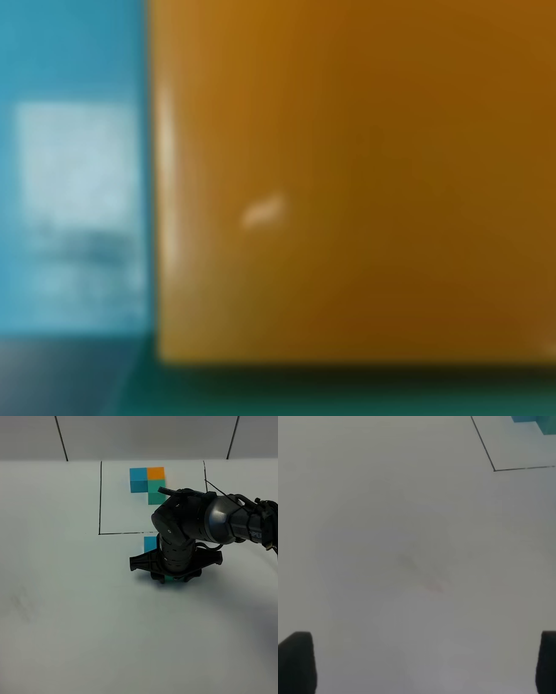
Query: Kindly provide the distance between the spot at pixel (205, 389) and the orange cube at (441, 99). Tell me briefly.
Result: About 2.8 cm, straight-line.
Query: Say the depth of the orange cube at (441, 99). Tell me briefly.
Result: Roughly 7.0 cm from the viewpoint.
Query: The spot at pixel (527, 110) — depth? Tell me briefly.
Result: About 7.1 cm from the camera.
Query: How far does the spot at pixel (416, 283) lie from the point of view of this shot? Tell me briefly.
Result: Maybe 7.2 cm.
